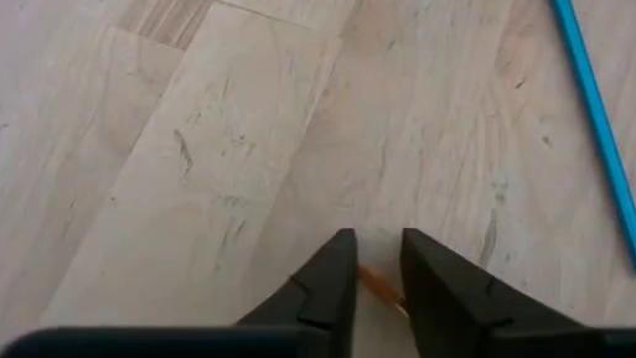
1. What depth does the camera see the surface at column 564, row 202 at?
(A) 9.6 cm (B) 21.0 cm
A
2. Taking the surface at column 130, row 338 as the closer one, how much farther is the surface at column 590, row 104?
(A) 4.4 cm (B) 3.0 cm (C) 2.0 cm (D) 6.5 cm
D
3. In this image, is the surface at column 135, row 213 over 5 cm away from the camera?
(A) No (B) Yes
B
4. the depth at the surface at column 389, row 321?
(A) 74.9 cm (B) 19.1 cm (C) 9.7 cm (D) 37.9 cm
C
